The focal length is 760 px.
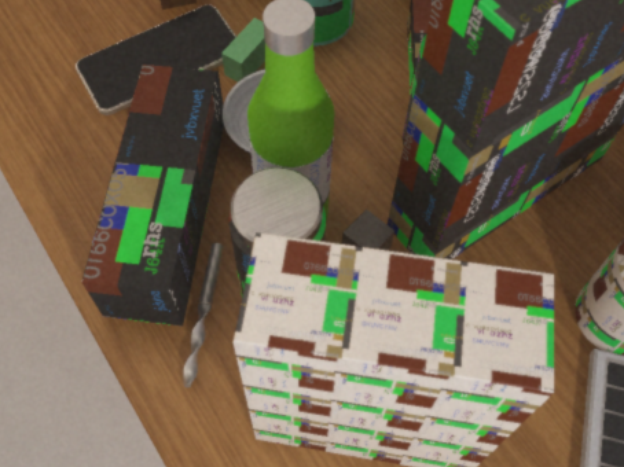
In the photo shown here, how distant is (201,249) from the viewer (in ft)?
2.060

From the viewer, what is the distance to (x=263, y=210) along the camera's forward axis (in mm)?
486

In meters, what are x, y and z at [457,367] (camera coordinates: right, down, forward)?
(0.068, 0.063, 0.365)

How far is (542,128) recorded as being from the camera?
50.9 centimetres

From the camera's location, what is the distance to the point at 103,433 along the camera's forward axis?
3.792ft

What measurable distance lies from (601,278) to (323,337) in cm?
26.7

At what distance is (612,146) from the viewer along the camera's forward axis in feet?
2.228

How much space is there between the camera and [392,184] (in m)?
0.659

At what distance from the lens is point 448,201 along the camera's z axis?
522mm

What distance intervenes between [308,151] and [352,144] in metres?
0.166

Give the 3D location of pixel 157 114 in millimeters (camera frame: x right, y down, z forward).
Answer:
(-125, -96, 607)

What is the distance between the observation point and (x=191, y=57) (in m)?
0.712

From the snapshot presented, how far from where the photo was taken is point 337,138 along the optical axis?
2.233 feet

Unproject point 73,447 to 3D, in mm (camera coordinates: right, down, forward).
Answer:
(-365, 327, 1145)
